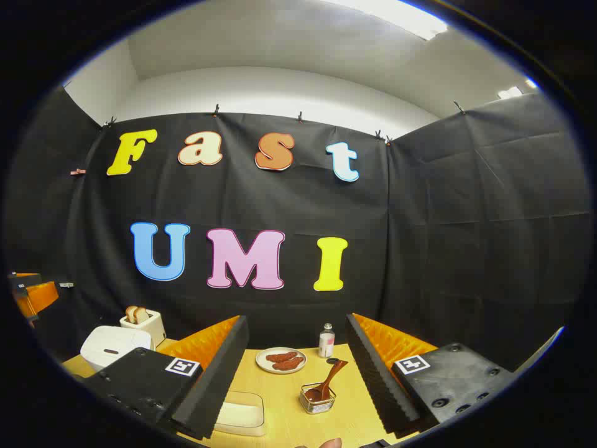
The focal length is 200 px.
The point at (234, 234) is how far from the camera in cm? 86.9 cm
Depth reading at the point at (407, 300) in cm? 82.9 cm
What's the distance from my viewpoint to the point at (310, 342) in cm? 85.6 cm
